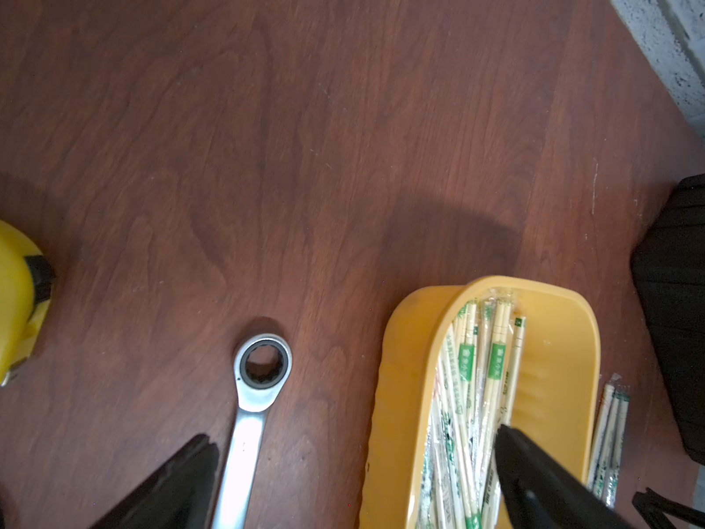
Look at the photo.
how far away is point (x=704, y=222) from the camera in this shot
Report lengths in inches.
12.6 in

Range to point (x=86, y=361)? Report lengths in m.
0.140 m

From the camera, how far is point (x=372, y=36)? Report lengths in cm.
19.6 cm

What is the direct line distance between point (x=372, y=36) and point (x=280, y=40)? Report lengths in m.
0.063 m

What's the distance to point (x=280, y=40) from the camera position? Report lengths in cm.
17.2 cm

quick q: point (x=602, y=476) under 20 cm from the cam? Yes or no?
no

